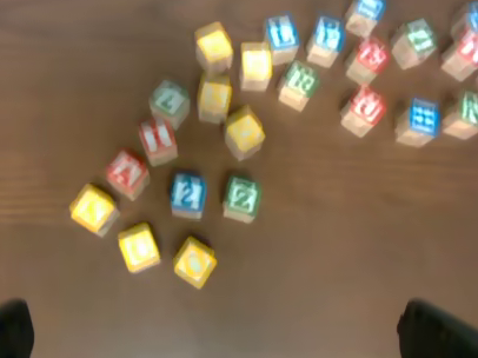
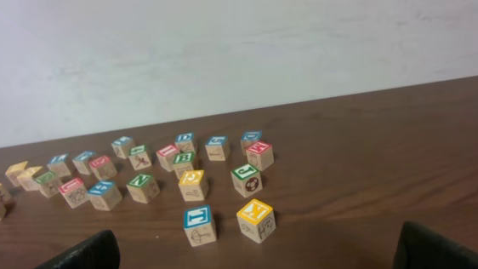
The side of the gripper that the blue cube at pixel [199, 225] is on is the left.
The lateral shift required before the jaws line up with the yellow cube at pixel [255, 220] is 2 millimeters to the right.
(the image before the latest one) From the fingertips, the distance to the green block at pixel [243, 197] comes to 274 millimeters.
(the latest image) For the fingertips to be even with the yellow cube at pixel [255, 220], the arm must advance 163 millimeters.
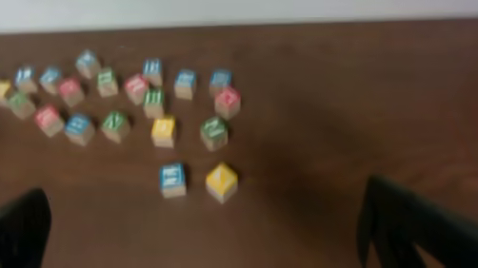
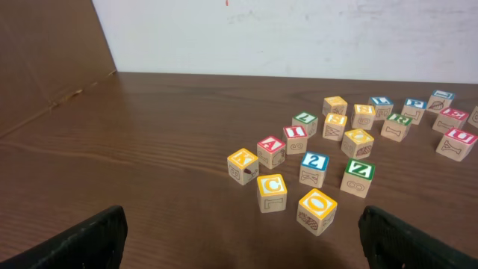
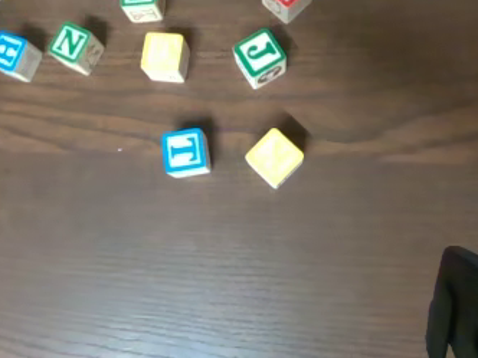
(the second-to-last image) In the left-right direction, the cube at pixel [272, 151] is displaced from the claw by 42 millimeters to the right.
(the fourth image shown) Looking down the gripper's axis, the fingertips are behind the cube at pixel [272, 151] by 208 millimeters.
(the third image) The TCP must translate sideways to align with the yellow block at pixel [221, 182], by 27 millimeters to the right.
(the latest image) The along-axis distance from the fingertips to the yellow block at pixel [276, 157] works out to 220 millimeters.
